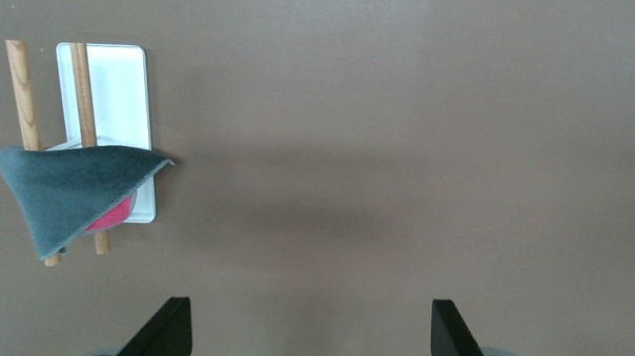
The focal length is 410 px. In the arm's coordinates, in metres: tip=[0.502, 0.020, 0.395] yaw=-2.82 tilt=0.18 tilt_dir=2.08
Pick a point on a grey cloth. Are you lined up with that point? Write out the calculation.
Grey cloth: pixel (64, 189)
Where the gripper would land: (321, 122)
Gap right in the picture: about -0.269 m
Gap up in the picture: about -0.039 m
Picture right, in the arm's axes = (cos(yaw), sin(yaw)) = (cos(-2.82), sin(-2.82)) = (-0.949, -0.316)
Picture up, in the arm's axes = (-sin(yaw), cos(yaw)) = (0.316, -0.949)
Move = gap right * picture right + gap up * picture up = -0.269 * (-0.949, -0.316) + (-0.039) * (0.316, -0.949) = (0.243, 0.122) m
New position = tip + move = (0.502, 0.020) + (0.243, 0.122) = (0.745, 0.142) m
Length of the move = sqrt(0.243^2 + 0.122^2) = 0.272 m
Lined up (within 0.02 m)? 0.272 >= 0.02, so no
